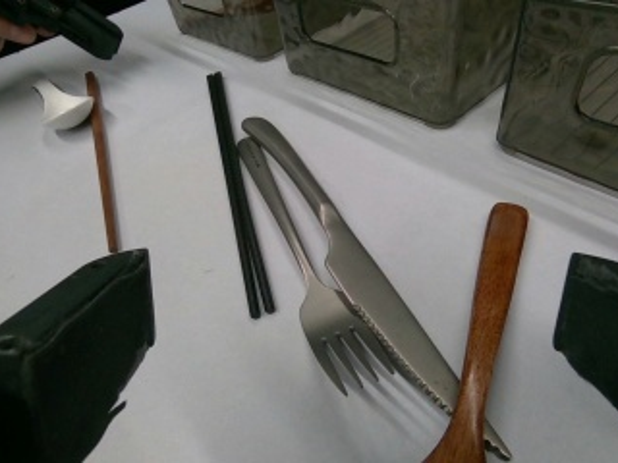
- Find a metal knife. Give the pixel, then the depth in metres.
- (356, 280), 0.180 m
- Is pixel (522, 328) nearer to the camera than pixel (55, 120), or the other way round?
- Pixel (522, 328)
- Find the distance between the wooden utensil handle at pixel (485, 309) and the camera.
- 0.157 m
